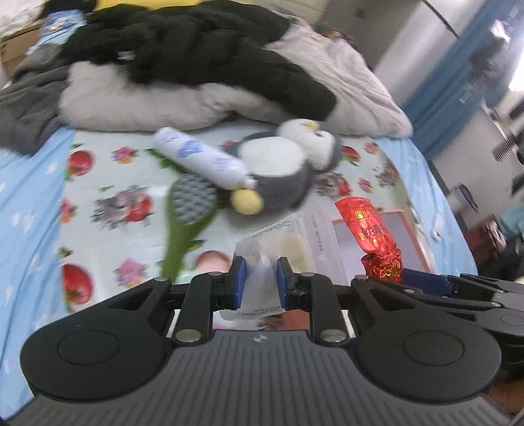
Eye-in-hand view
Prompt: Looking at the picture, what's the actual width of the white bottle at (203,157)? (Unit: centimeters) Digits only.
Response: 6.0

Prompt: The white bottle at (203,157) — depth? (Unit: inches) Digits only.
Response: 17.4

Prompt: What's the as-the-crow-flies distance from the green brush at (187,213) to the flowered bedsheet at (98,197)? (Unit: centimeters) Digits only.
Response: 19.4

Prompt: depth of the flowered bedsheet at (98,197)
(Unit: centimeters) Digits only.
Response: 41.1

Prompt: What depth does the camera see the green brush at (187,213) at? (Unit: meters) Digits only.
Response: 0.424

